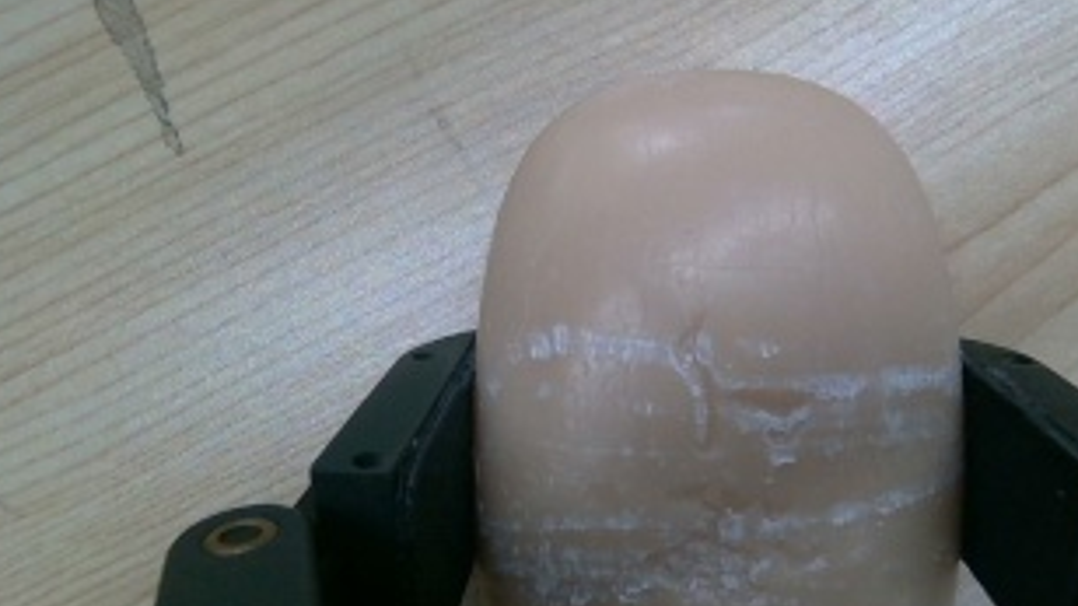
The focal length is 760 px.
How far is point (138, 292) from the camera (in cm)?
10.7
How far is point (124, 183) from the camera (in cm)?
10.6
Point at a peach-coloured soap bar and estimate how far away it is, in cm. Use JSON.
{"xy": [719, 390], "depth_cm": 6.9}
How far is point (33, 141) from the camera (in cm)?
10.6
